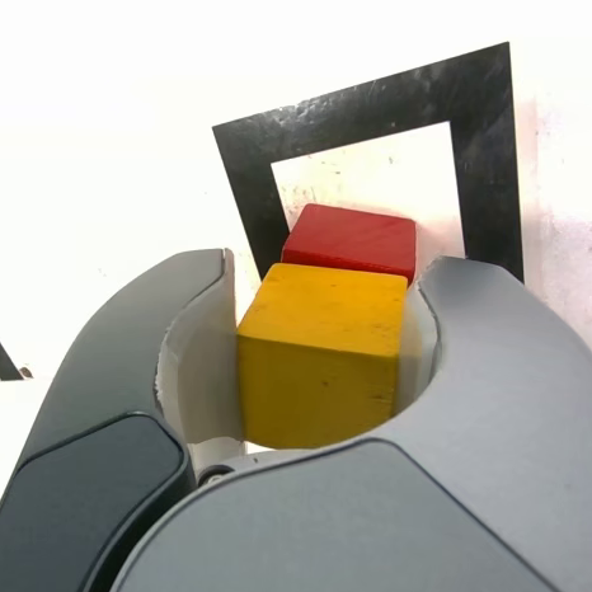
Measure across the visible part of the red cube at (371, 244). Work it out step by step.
Physical span ~ 3.9 cm
Edge pixels: (292, 230), (415, 252)
Span in pixels = sqrt((415 - 292)**2 + (252 - 230)**2) = 125 px
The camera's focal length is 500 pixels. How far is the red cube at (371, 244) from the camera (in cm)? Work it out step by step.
Distance from the camera = focal length * physical span / span in pixels = 500 * 3.9 / 125 = 15.6 cm
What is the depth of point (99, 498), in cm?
6.4
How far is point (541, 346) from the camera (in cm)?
7.4
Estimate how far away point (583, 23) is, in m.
0.135
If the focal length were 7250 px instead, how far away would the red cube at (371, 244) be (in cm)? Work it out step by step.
Distance from the camera = focal length * physical span / span in pixels = 7250 * 3.9 / 125 = 226.2 cm
